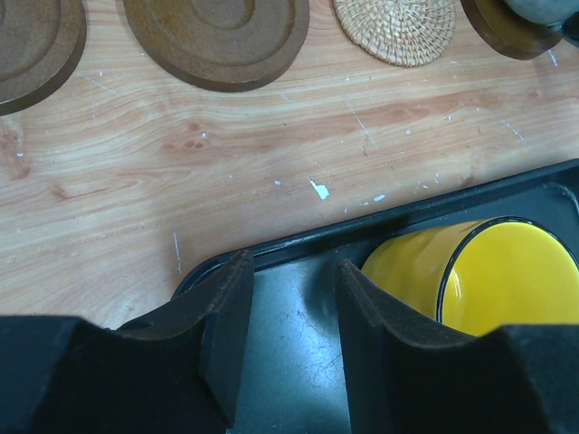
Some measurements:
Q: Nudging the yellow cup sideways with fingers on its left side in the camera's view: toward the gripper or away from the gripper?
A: away from the gripper
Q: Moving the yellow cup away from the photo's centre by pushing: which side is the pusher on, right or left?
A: left
